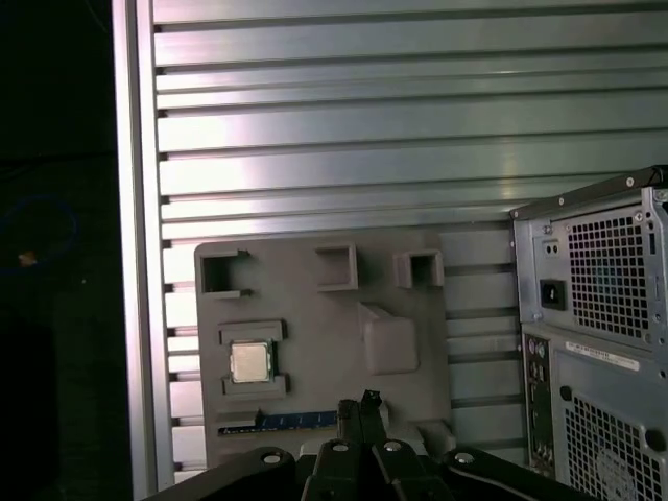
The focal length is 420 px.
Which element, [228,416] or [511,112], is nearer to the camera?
[228,416]

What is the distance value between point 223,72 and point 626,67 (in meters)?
0.379

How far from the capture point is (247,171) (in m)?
0.379

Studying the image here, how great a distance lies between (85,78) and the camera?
4.123 feet

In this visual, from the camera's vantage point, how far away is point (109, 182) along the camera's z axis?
1238 millimetres

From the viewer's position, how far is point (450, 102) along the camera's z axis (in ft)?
1.257

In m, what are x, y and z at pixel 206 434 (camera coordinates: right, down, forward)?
(-0.112, 0.158, 0.363)

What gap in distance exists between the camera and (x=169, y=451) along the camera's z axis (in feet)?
1.210

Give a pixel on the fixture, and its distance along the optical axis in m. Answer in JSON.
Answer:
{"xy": [312, 313], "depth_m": 0.368}

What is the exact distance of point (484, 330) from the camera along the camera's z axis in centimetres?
37.6

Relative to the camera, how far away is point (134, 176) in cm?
37.7

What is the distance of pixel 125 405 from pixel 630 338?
131.3 centimetres

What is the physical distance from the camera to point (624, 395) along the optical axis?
23.9 cm

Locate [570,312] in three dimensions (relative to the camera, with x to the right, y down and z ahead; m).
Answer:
(0.182, 0.043, 0.313)

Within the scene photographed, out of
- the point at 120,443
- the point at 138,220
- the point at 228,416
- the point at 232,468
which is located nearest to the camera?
the point at 232,468

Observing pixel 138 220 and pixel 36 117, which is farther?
pixel 36 117

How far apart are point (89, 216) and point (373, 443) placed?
4.419 ft

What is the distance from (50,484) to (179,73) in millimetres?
1342
